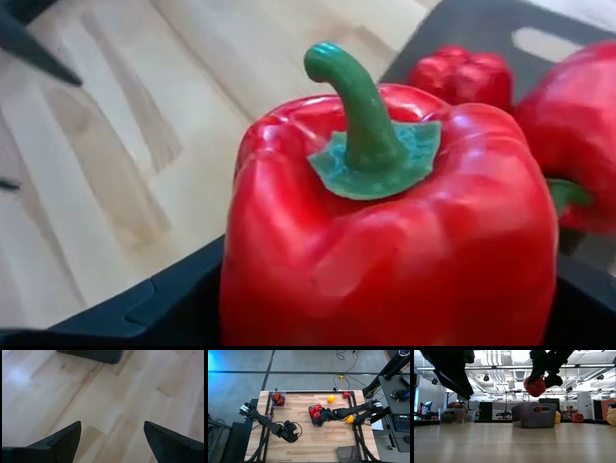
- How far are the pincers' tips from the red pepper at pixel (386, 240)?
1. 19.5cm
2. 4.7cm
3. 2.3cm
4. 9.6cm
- 2.
